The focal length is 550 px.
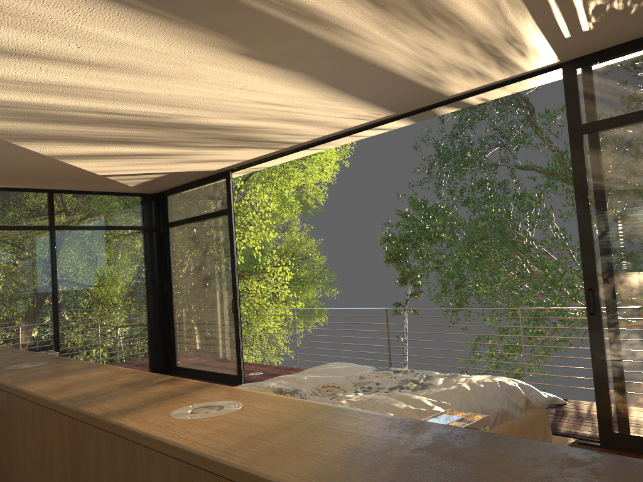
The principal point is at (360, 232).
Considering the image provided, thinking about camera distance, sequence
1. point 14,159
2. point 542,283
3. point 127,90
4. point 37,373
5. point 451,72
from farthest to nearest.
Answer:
point 542,283, point 14,159, point 451,72, point 127,90, point 37,373

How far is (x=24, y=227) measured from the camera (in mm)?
6585

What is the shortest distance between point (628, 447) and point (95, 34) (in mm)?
3522

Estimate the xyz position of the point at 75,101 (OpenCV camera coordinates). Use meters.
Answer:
(-1.27, -0.58, 2.47)

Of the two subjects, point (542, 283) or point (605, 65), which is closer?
point (605, 65)

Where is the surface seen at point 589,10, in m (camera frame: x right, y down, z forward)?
(1.04, -1.01, 2.52)

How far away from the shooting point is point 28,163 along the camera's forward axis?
403 centimetres

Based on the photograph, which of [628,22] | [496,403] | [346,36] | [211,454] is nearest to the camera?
[211,454]

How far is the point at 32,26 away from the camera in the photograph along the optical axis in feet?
5.27

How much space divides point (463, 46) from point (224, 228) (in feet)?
14.6

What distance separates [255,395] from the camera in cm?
121

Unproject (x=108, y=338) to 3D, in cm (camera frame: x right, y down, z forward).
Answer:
(-325, 136, 714)

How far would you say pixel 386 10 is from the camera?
6.65 ft

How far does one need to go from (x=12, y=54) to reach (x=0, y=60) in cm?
7

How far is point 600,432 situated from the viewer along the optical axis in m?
3.49

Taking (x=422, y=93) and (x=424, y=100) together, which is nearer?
(x=422, y=93)

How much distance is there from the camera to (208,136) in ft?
13.1

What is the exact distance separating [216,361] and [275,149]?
2873 millimetres

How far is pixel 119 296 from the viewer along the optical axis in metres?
7.30

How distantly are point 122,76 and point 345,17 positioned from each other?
3.08 ft

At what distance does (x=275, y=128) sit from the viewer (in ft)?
13.7

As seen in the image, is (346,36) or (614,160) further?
(614,160)

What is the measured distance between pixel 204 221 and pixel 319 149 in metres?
1.80
